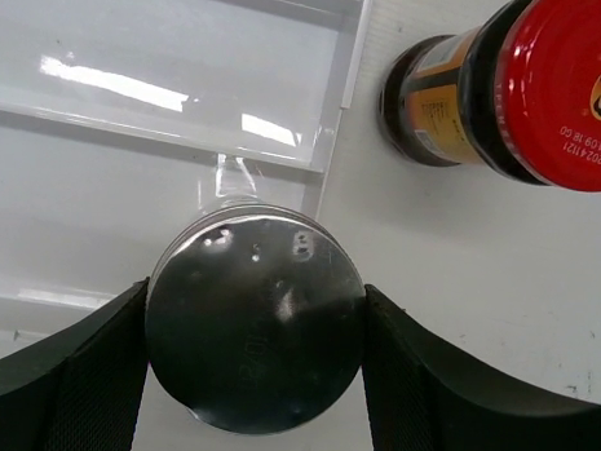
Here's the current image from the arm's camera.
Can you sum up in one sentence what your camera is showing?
A black gripper holds a round container with a shiny dark top over a white surface, next to a white divided tray and a jar with a red lid.

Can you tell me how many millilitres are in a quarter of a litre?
There are 250 millilitres in a quarter of a litre.

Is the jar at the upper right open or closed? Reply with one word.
Closed

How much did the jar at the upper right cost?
I can't tell its price from the photo.

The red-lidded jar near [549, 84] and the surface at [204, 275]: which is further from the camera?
red-lidded jar near [549, 84]

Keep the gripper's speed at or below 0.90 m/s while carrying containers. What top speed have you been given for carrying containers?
The top speed is 0.90 m/s.

